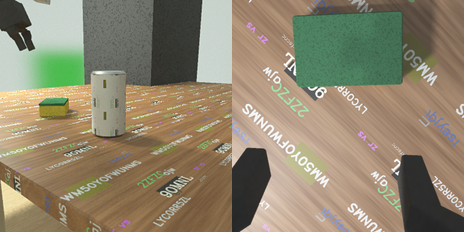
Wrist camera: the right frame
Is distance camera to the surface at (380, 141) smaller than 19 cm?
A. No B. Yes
A
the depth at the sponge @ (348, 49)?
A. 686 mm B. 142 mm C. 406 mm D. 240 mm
D
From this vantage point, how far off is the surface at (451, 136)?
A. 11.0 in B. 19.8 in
A
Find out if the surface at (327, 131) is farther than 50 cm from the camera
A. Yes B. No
B
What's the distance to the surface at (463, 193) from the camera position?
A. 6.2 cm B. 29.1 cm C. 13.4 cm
B
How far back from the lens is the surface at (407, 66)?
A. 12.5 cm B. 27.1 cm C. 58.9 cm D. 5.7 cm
B
